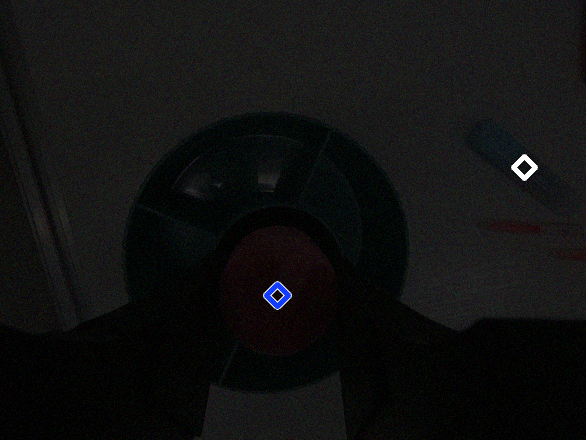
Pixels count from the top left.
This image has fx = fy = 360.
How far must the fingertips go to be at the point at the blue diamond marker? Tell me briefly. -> About 3.0 centimeters straight-line.
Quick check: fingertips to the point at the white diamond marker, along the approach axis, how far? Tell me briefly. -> The point at the white diamond marker is 13.6 centimeters ahead.
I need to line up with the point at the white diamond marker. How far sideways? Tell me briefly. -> Roughly 19.0 centimeters right for the point at the white diamond marker.
